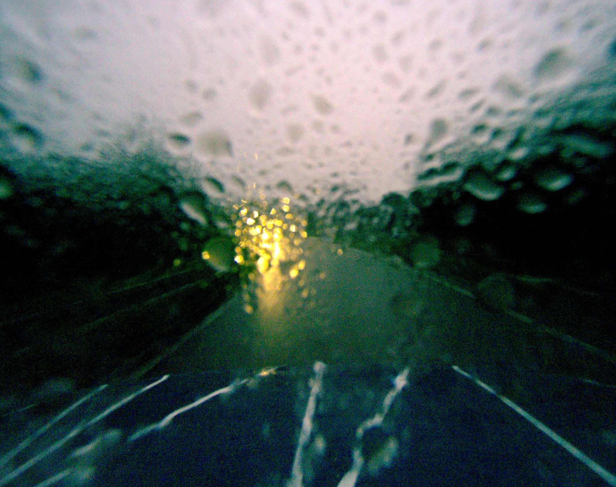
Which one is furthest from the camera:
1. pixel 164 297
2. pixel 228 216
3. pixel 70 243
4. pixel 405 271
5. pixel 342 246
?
pixel 228 216

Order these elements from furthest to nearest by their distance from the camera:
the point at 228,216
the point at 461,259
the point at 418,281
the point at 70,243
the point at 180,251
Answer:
1. the point at 228,216
2. the point at 180,251
3. the point at 70,243
4. the point at 461,259
5. the point at 418,281

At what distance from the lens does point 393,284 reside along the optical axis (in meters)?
8.22

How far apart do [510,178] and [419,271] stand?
8126mm

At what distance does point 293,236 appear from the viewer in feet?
142

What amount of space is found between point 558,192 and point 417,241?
12.2 meters

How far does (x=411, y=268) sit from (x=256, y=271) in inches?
258

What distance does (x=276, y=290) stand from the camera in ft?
25.2

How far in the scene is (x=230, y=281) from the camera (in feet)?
28.8

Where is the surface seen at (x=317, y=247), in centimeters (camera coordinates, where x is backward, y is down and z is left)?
(-2234, 34, -87)

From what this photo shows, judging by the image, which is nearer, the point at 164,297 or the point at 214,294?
the point at 164,297

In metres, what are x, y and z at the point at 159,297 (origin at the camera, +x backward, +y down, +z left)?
(-5.13, 1.01, 2.78)

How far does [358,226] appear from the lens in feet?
249

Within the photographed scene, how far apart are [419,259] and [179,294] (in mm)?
13313

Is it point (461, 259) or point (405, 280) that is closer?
point (405, 280)

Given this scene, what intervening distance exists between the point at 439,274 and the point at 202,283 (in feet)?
26.3

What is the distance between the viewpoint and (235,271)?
10586 millimetres

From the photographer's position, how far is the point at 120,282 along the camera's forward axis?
13.4 meters

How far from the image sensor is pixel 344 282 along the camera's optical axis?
9.02 meters

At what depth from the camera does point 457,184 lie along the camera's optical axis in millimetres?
20626

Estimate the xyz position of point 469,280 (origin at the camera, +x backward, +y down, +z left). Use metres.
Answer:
(-8.38, 1.22, -5.36)

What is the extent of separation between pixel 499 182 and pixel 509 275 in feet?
24.3

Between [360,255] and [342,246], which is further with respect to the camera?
[342,246]
